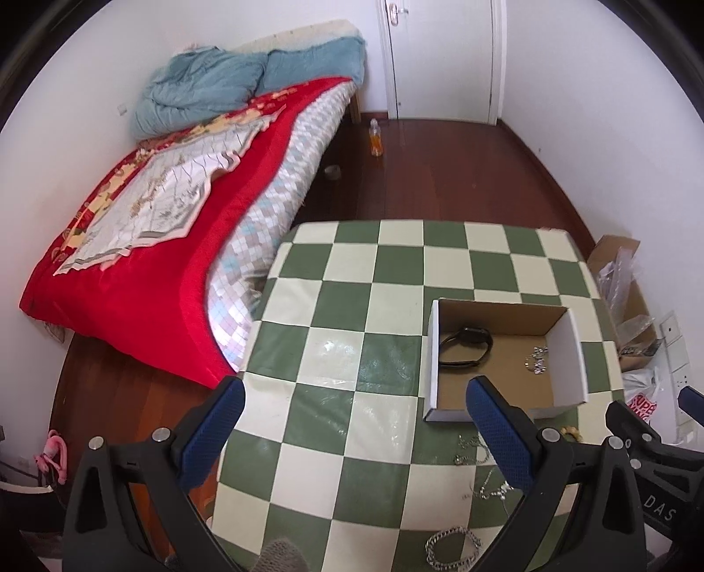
Input: what is distance of pixel x=364, y=130 to the camera
A. 1439.2 centimeters
B. 356.3 centimeters
C. 716.1 centimeters
D. 177.3 centimeters
Output: D
Input: Find the depth of the bed at x=175, y=246.
A. 88.3 centimeters
B. 42.9 centimeters
C. 20.8 centimeters
D. 10.1 centimeters
Output: B
Input: Which one is closer up, the checkered tabletop at x=352, y=308 or pixel x=530, y=390?
A. pixel x=530, y=390
B. the checkered tabletop at x=352, y=308
Output: A
Input: How far apart, point to point, are pixel x=530, y=390 and the checkered tabletop at x=352, y=308?
A. 18.4 centimeters
B. 27.0 centimeters
Output: B
Input: Calculate the distance from the bed at x=175, y=246 to pixel x=312, y=165.
A. 30.5 centimeters
B. 46.3 centimeters
Output: B
Input: please estimate depth for pixel x=484, y=269
A. 23.7 centimeters
B. 38.7 centimeters
C. 63.2 centimeters
Output: B
Input: How far is pixel x=364, y=130 located from pixel x=399, y=306?
A. 190.2 centimeters
B. 274.2 centimeters
C. 132.0 centimeters
Output: A
